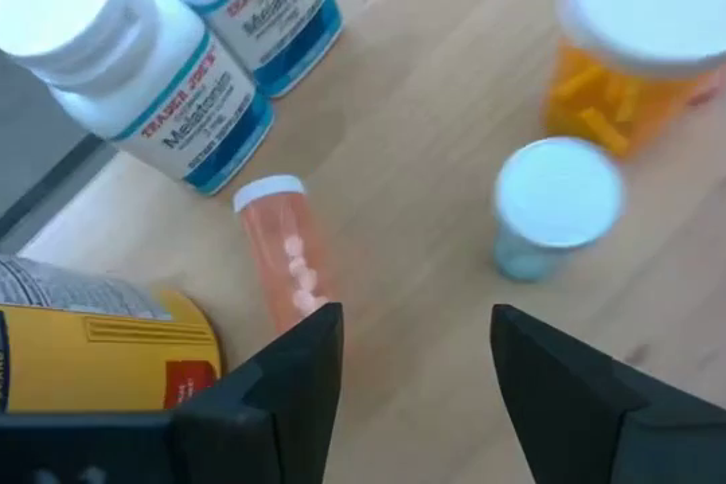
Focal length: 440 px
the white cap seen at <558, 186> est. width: 1.0 inches
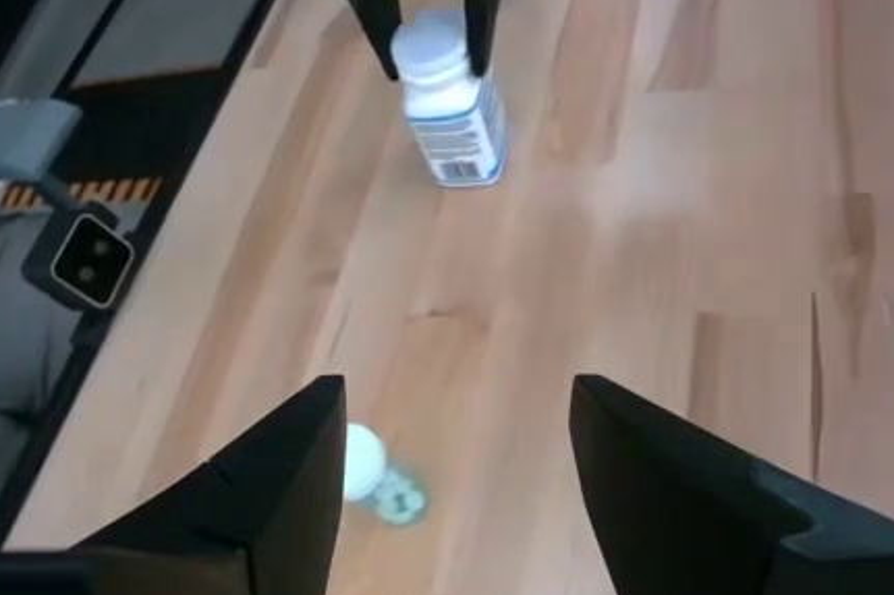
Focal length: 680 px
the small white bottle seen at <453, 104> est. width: 1.7 inches
